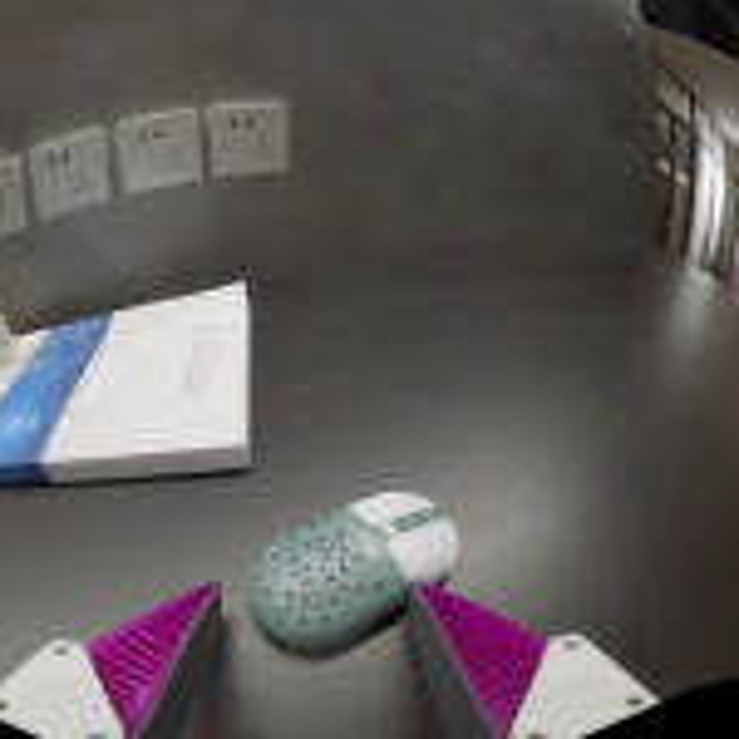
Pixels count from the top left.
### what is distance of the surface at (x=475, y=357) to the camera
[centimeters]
40.0 centimeters

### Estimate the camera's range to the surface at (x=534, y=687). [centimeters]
7.4 centimeters

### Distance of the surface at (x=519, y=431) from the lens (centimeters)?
30.9 centimeters

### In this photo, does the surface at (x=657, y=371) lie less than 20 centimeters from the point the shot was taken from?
no

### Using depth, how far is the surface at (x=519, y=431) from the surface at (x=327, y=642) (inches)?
8.4 inches

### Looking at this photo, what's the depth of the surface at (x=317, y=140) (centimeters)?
46.3 centimeters

